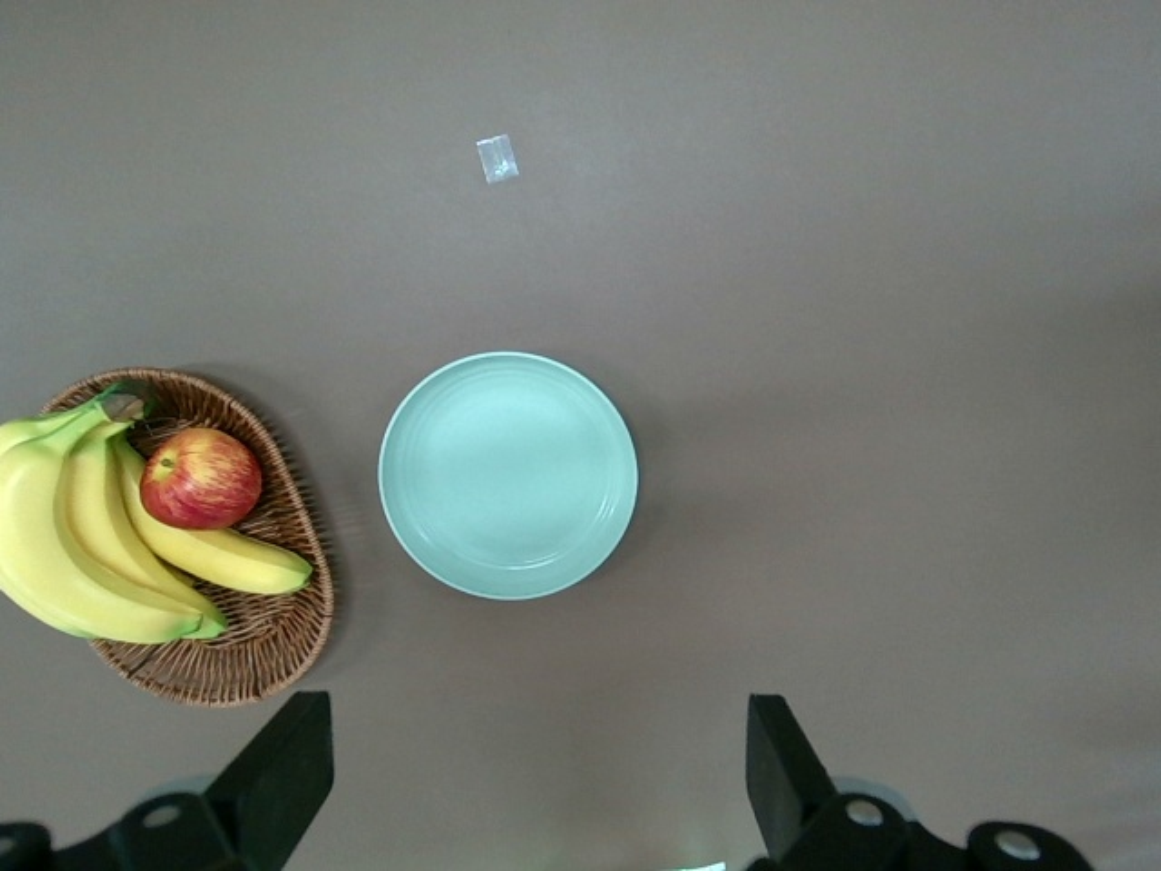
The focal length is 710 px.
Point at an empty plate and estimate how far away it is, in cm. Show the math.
Pixel: (508, 474)
Opposite edges: (378, 476), (639, 476)
Size in pixels = 639 − 378 = 261 px
Actual size ≈ 19.9 cm
Distance from the camera = focal length × actual size ÷ size in pixels = 710 × 19.9 ÷ 261 = 54.1 cm
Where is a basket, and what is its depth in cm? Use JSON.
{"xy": [247, 616], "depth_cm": 57.3}
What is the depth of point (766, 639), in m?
0.597
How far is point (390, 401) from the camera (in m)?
0.546
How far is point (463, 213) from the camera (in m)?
0.515
